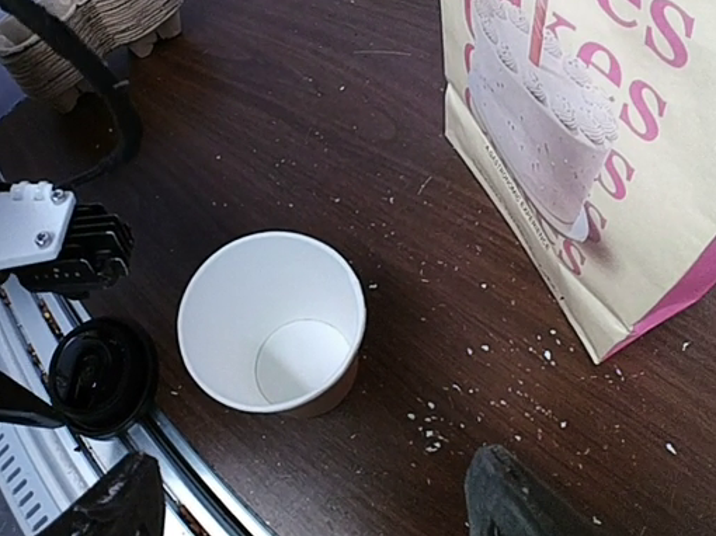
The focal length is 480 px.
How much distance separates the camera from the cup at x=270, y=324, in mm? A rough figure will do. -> 288 millimetres
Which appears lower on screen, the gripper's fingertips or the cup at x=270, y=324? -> the gripper's fingertips
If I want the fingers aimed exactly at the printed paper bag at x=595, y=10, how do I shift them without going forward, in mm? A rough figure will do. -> right 99 millimetres and up 102 millimetres
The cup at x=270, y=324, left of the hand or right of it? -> left
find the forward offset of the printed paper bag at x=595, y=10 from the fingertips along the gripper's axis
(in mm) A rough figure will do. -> 88 millimetres
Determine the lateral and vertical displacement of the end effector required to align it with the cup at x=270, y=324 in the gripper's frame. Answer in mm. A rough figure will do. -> left 24 millimetres and down 85 millimetres
